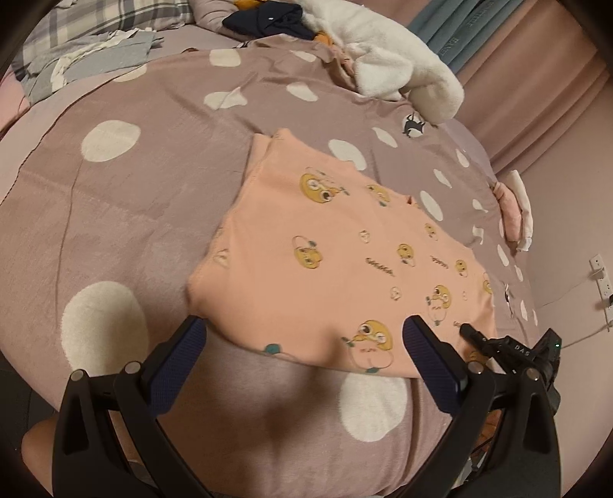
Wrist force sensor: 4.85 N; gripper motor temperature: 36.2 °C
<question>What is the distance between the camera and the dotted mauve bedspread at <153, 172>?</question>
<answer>~15.7 cm</answer>
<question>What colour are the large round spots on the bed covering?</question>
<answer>Cream or off-white</answer>
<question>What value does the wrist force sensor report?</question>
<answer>The wrist force sensor reports 4.85 N.</answer>
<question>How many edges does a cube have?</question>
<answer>A cube has twelve edges.</answer>
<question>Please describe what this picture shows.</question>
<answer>A folded piece of peach fabric printed with cartoon figures lies on a spotted bedspread in front of a two-fingered gripper, with other fabrics and curtains in the background.</answer>
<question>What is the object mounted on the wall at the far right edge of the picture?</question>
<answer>An electrical socket</answer>
